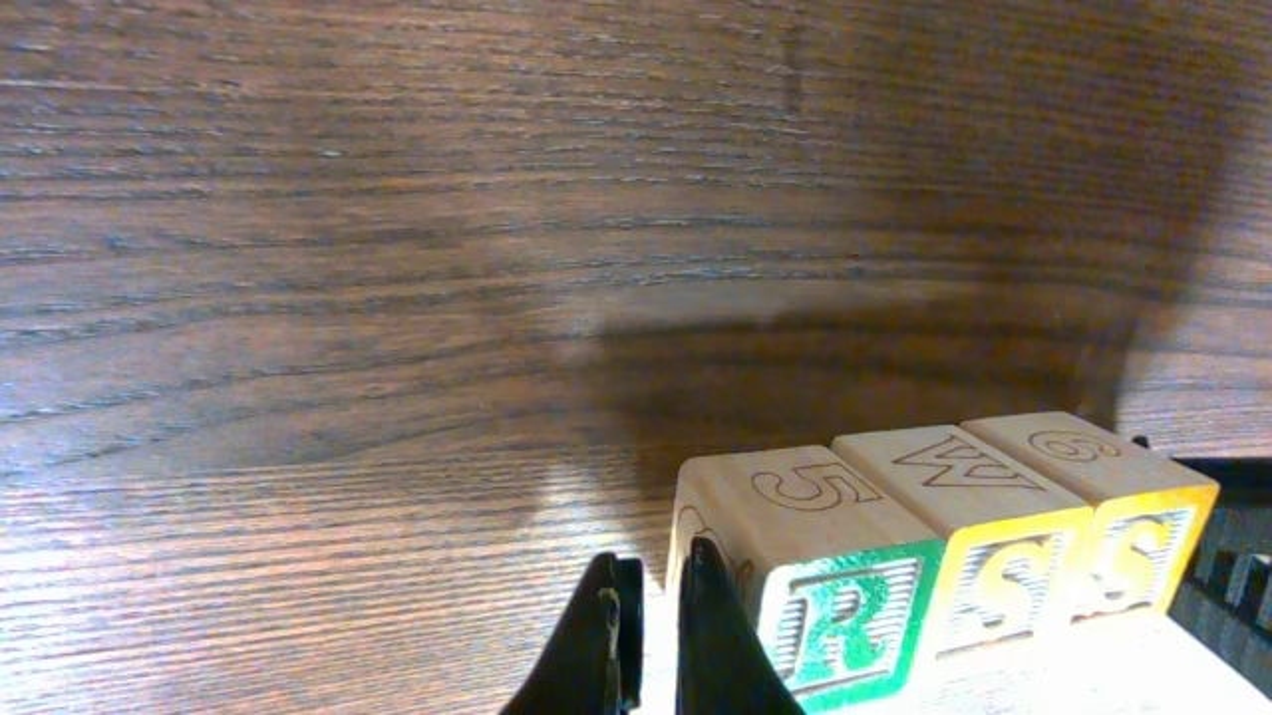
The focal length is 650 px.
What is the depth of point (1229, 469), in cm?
13.0
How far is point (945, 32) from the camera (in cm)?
10.1
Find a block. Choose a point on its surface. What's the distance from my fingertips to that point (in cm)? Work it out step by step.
Where the fingertips would meet: pixel (630, 587), depth ≈ 9.5 cm
Block: pixel (831, 555), depth ≈ 8.7 cm
Ahead = object depth − fingertip depth = 8.7 − 9.5 = -0.8 cm
Right of the fingertips ≈ 2.7 cm
Down from the fingertips ≈ -0.7 cm
Distance = √(ahead² + right² + down²) = √((-0.8)² + 2.7² + (-0.7)²) = 2.9 cm
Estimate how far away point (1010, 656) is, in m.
0.110
